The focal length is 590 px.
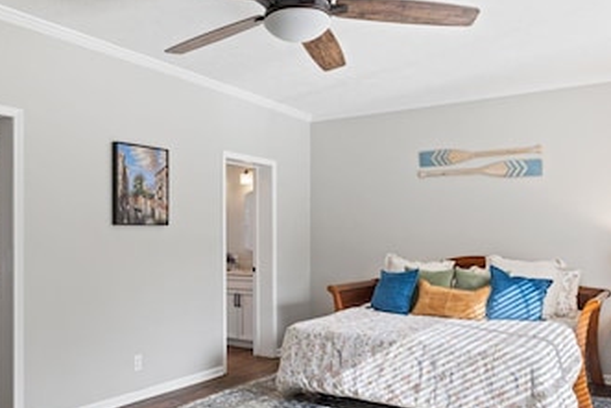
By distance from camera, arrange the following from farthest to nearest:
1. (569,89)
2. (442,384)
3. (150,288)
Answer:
1. (569,89)
2. (150,288)
3. (442,384)

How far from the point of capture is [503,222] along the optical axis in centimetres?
549

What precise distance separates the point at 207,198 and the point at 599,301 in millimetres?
3174

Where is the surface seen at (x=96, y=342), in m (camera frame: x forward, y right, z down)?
(4.01, -1.46, 0.97)

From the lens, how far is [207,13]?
361cm

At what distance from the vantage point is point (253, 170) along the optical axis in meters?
6.43

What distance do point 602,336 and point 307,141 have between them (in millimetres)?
3460

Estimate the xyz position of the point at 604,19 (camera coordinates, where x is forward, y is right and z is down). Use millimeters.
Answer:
(3815, 1858, -1142)

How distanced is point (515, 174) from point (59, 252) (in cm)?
394

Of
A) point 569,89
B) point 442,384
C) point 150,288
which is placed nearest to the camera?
point 442,384

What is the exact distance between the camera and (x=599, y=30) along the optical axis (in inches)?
158

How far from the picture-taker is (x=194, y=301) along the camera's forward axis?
4.88 metres

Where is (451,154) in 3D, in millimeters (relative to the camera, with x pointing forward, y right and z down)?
(5786, 1403, -472)

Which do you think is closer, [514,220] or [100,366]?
[100,366]

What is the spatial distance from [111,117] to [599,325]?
425 cm

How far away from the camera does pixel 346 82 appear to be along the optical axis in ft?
16.9

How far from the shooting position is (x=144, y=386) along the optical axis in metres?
4.37

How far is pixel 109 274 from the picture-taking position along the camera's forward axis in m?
4.13

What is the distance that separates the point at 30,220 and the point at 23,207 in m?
0.09

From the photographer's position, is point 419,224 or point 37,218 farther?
point 419,224

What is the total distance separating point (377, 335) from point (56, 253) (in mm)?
2217

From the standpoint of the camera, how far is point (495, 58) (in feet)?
14.9

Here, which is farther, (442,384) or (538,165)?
(538,165)
